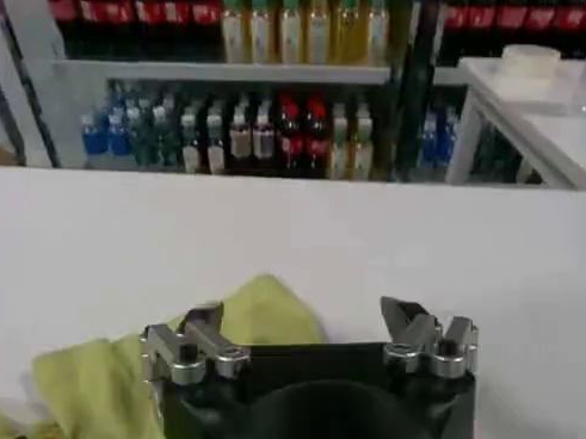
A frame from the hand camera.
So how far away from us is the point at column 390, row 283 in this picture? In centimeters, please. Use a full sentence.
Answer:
The distance between the lens and the point at column 390, row 283 is 28.1 centimeters.
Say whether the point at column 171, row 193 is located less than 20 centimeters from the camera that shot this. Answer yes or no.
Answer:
No.
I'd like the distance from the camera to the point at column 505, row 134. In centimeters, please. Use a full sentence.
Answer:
The range from the camera to the point at column 505, row 134 is 67.5 centimeters.
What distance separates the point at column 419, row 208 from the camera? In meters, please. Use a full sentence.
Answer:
Seen from the camera, the point at column 419, row 208 lies at a depth of 0.357 meters.
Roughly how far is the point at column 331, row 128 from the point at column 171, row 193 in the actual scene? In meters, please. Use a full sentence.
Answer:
Measured point to point, the point at column 331, row 128 and the point at column 171, row 193 are 0.803 meters apart.
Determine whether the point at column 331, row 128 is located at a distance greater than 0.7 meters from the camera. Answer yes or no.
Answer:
Yes.
